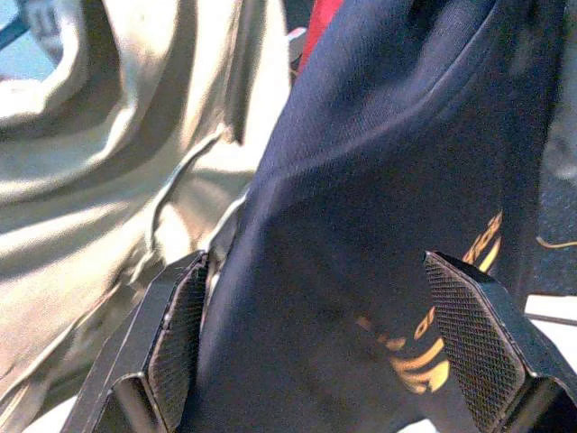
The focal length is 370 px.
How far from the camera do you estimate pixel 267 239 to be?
0.312 feet

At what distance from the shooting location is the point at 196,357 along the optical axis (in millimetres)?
95

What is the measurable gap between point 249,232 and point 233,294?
1.7 cm

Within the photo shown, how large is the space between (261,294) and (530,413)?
0.06 meters

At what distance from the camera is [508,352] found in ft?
0.24

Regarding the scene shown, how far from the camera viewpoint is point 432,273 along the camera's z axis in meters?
0.11

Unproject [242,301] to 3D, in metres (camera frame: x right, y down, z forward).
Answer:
(-0.012, 0.024, 0.097)

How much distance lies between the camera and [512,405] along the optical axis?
0.07 m

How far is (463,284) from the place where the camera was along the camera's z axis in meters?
0.09

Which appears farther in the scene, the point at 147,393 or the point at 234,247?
the point at 234,247

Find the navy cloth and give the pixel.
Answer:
(361,226)

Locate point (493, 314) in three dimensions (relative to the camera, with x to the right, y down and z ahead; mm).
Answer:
(45, 23, 80)

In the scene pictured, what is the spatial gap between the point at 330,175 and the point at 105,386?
0.07 metres

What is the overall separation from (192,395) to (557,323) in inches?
33.05

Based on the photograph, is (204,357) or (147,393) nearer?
(147,393)

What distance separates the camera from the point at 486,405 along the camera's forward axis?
0.08 metres

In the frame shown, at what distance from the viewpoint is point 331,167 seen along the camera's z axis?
0.333 ft
